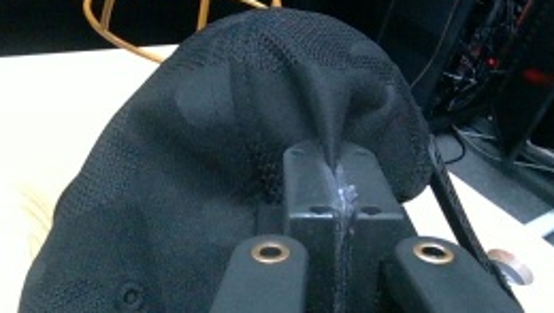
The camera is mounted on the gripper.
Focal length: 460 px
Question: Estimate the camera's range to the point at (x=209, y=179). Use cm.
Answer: Roughly 11.6 cm.

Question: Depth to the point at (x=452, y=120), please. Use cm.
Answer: Roughly 202.1 cm from the viewpoint.

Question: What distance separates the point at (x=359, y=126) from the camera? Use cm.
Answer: Maybe 12.2 cm.

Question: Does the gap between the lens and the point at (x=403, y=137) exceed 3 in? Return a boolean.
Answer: True

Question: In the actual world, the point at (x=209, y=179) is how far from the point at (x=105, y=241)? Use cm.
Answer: roughly 2.8 cm

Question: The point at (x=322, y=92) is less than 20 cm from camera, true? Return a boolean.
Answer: True

